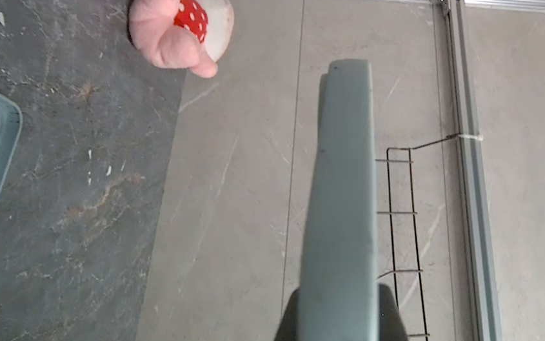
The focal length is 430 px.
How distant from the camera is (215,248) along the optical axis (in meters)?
0.70

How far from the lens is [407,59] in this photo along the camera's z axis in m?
0.75

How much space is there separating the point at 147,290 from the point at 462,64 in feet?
1.96

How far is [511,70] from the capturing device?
2.390ft

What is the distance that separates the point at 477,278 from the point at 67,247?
52.4 centimetres

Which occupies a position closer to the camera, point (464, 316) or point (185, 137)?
point (464, 316)

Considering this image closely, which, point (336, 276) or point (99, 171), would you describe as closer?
point (336, 276)

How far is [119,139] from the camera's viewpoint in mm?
495

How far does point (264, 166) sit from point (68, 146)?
0.36m

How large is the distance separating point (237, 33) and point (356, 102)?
2.396ft

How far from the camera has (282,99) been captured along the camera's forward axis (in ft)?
2.45

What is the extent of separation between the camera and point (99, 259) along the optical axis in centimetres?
48.9

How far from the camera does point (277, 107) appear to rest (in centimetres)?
74.3

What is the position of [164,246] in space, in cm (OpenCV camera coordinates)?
(-15.0, 9.4, 70.4)

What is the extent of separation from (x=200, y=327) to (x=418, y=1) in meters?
0.63

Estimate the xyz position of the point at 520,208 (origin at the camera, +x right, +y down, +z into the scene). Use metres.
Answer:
(0.406, 0.058, 0.678)

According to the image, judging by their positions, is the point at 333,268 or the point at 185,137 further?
the point at 185,137

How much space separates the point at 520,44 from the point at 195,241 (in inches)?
25.88

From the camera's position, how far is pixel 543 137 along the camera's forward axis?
27.49 inches

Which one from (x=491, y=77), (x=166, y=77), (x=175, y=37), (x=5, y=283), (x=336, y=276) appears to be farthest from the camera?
(x=491, y=77)

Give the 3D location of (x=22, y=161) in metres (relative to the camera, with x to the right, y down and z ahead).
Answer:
(-0.173, -0.011, 0.344)

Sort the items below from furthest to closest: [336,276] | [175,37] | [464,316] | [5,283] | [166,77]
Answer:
1. [464,316]
2. [166,77]
3. [175,37]
4. [5,283]
5. [336,276]

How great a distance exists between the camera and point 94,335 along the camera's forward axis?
50.2 cm
